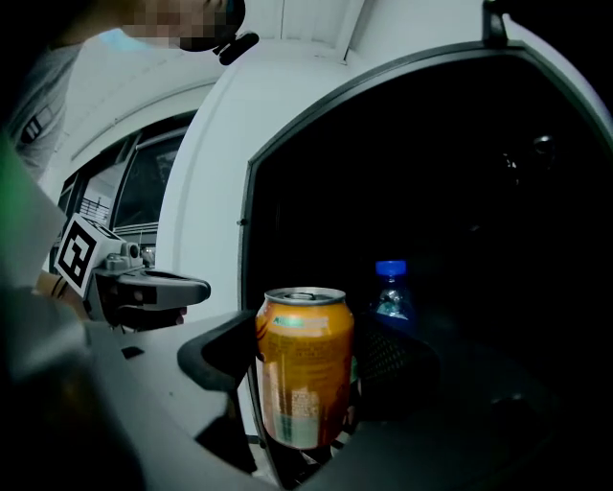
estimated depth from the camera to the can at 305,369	5.6 cm
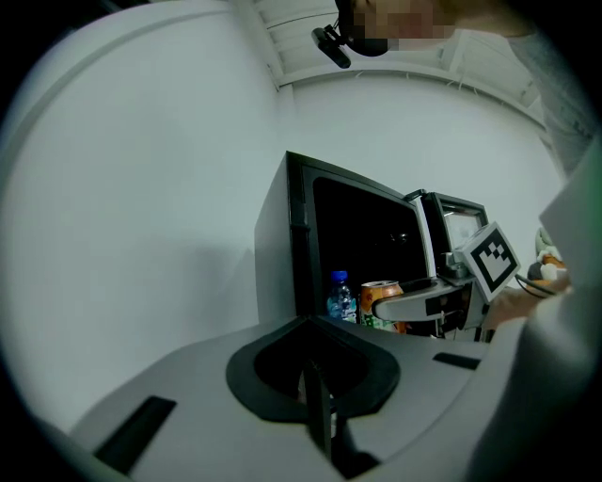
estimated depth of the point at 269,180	72.8 cm
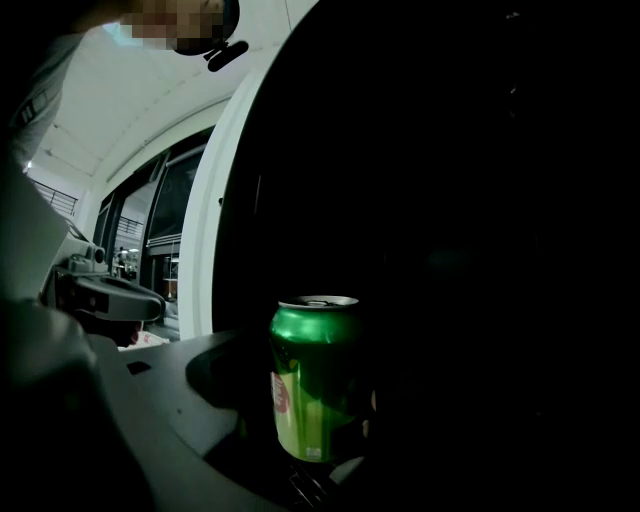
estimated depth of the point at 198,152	91.1 cm
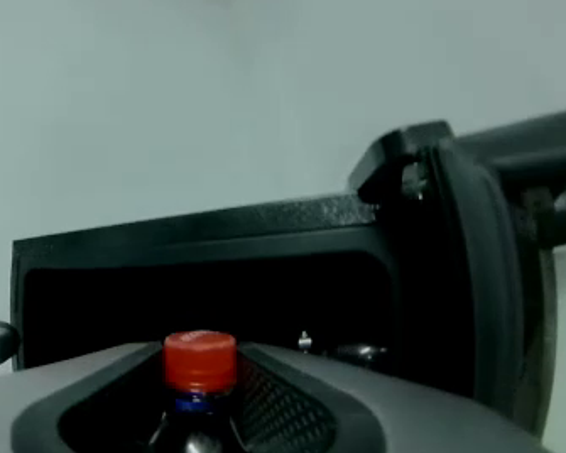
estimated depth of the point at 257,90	81.3 cm
